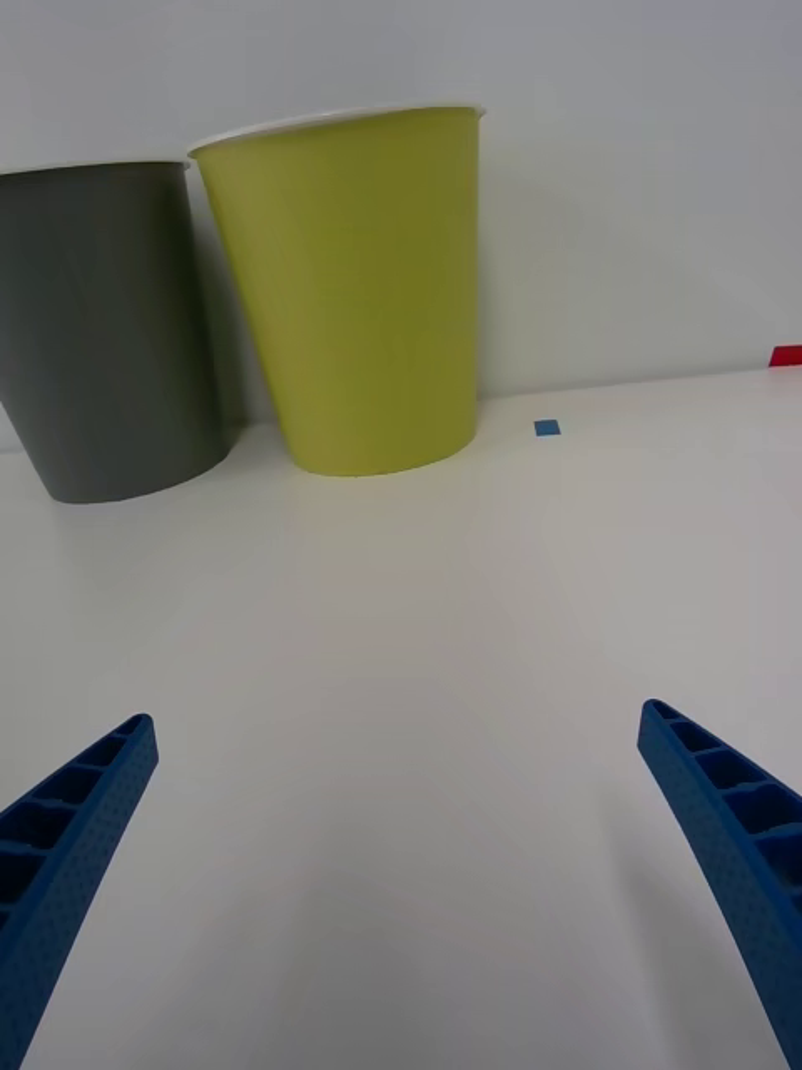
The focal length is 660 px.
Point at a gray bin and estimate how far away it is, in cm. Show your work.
Location: (107, 358)
Opposite edges: (74, 167), (125, 497)
Size in pixels = √((125 - 74)² + (497 - 167)²) = 334 px
True size ≈ 22.9 cm
Depth = focal length · true size / size in pixels = 660 · 22.9 / 334 = 45.3 cm
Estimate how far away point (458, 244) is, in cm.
43.9
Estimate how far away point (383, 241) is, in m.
0.408
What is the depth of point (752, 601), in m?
0.295
